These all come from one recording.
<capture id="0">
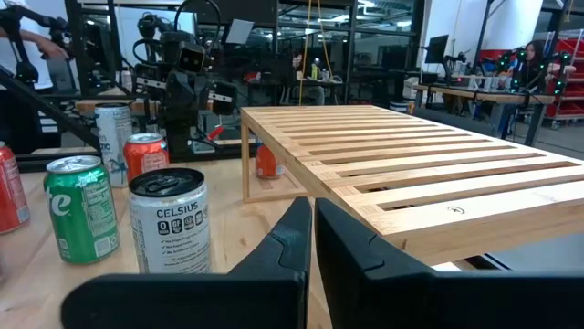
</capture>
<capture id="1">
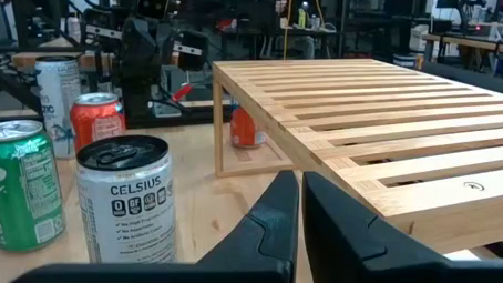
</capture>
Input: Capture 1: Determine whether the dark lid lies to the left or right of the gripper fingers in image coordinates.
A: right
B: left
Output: B
